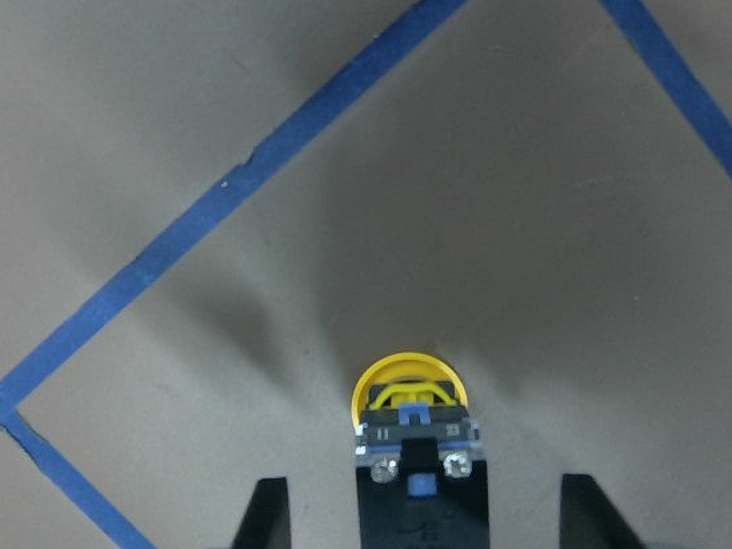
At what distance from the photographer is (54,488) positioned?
0.703ft

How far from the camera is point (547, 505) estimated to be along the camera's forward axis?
214 millimetres

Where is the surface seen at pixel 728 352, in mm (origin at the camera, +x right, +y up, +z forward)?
(121, -26, 203)

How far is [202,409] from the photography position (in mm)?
209

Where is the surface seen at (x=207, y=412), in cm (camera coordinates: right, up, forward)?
(-5.4, -4.7, 20.9)

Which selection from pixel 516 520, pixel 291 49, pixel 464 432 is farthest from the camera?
pixel 516 520

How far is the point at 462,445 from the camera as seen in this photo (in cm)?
13.7

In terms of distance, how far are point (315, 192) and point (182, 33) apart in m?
0.062

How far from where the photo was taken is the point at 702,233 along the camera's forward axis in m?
0.197

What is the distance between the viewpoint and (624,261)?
199 millimetres

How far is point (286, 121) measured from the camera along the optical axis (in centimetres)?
19.3

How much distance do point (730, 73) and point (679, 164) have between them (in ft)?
0.101

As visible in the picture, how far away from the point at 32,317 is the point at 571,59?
0.626 feet

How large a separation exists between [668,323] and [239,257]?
14.3 cm

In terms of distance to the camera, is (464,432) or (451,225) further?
(451,225)

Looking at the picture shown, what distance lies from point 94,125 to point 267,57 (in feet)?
0.191

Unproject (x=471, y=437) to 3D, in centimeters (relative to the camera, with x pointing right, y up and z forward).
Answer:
(2.4, -3.7, 14.0)

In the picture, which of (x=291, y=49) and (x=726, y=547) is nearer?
(x=291, y=49)

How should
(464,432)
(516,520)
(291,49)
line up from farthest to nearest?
(516,520) → (291,49) → (464,432)

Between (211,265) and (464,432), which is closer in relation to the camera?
(464,432)

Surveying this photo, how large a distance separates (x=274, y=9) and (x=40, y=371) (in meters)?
0.140

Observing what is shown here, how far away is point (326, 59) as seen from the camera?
189 mm

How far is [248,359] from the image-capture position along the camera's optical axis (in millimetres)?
206
